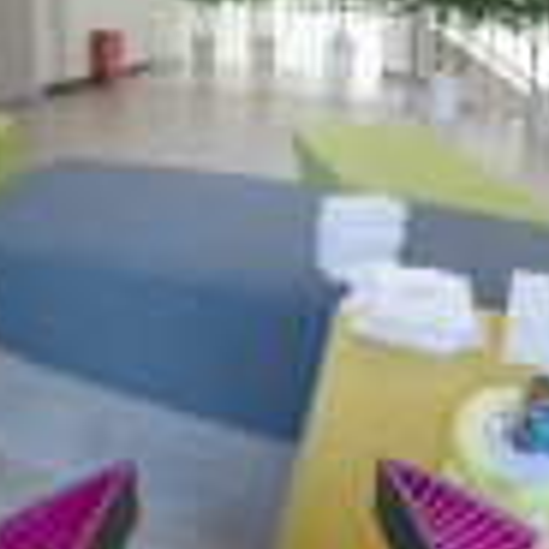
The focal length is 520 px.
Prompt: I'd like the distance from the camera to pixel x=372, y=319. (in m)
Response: 0.5

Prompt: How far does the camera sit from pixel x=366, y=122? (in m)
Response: 3.8

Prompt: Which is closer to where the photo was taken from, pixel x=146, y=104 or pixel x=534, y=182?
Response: pixel x=534, y=182

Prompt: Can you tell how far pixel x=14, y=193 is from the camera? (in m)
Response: 1.0

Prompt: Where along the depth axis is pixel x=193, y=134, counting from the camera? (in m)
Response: 3.2

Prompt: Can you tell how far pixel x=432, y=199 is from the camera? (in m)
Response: 1.1

